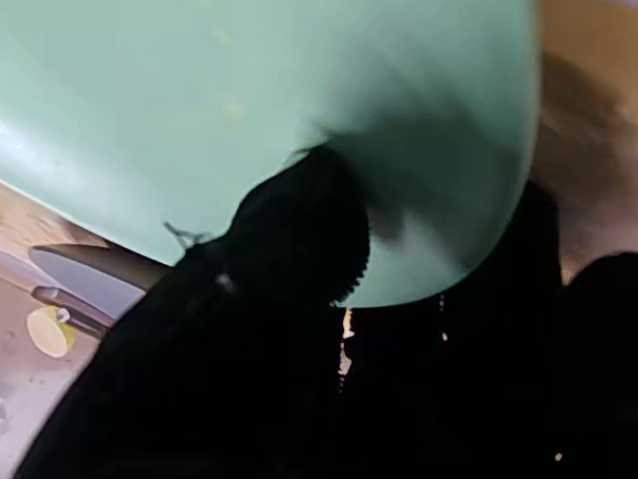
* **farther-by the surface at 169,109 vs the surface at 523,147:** 4.5 centimetres
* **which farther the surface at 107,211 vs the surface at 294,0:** the surface at 107,211
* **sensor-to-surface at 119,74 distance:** 12.9 centimetres
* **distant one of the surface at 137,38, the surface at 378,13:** the surface at 137,38
